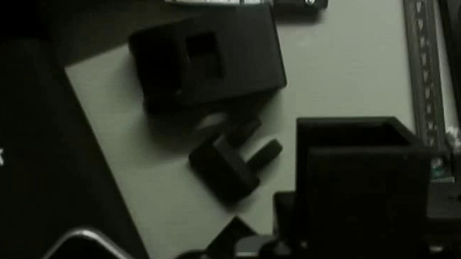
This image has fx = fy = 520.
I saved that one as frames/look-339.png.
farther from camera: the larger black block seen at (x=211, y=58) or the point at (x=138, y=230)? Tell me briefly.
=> Probably the point at (x=138, y=230).
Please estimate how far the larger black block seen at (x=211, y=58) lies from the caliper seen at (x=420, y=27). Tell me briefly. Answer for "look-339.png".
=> Looks like 12.6 centimeters.
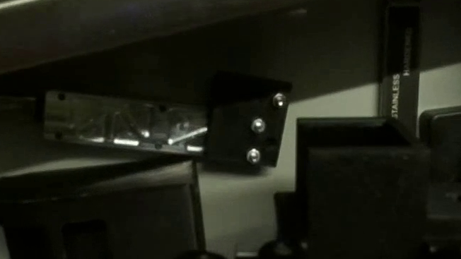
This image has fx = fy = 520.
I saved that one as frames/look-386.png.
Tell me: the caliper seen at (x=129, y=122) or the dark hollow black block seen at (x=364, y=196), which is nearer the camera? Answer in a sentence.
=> The nearer one is the dark hollow black block.
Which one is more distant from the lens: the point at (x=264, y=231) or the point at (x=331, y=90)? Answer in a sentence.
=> The point at (x=331, y=90) is the more distant one.
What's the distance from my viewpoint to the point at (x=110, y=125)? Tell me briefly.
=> About 21.0 centimeters from the camera.
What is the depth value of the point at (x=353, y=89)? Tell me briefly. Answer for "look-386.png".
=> Estimated at 22.2 centimeters.
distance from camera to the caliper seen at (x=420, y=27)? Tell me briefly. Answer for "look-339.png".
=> 30.1 centimeters or so.
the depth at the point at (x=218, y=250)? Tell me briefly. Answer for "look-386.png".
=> Looks like 23.3 centimeters.
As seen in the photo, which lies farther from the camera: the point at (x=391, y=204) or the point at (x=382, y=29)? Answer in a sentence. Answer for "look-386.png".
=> The point at (x=382, y=29) is further.
